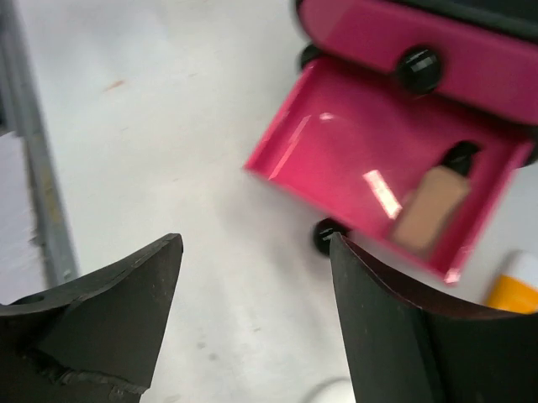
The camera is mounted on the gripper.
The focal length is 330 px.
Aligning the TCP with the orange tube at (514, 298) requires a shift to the right.
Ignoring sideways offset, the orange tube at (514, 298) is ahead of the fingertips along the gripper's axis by 3.1 centimeters.
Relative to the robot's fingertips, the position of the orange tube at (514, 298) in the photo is lower.
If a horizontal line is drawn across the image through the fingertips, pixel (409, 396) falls below it.
